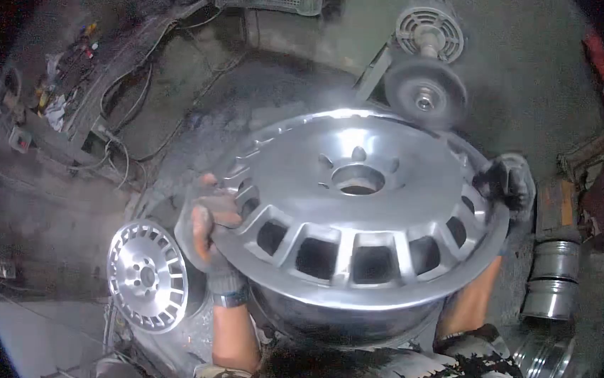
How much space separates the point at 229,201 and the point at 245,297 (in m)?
0.15

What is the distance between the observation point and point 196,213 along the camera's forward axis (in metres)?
0.21

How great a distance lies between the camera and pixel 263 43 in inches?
49.05

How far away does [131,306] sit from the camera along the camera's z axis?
616 mm

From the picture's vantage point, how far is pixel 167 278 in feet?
2.19

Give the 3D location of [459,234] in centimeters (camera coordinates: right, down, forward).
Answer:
(19.6, 5.3, 21.7)

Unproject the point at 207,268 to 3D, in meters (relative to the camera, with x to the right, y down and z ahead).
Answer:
(-0.106, 0.087, 0.217)

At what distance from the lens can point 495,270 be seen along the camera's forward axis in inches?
8.77

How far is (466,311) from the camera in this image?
24.7 centimetres

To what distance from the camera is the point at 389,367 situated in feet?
0.60

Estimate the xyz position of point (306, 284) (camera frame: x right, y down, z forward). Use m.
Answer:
(0.003, 0.083, 0.179)

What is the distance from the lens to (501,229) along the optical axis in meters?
0.17

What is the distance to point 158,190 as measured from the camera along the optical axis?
3.448 ft

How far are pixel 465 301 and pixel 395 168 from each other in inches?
10.69
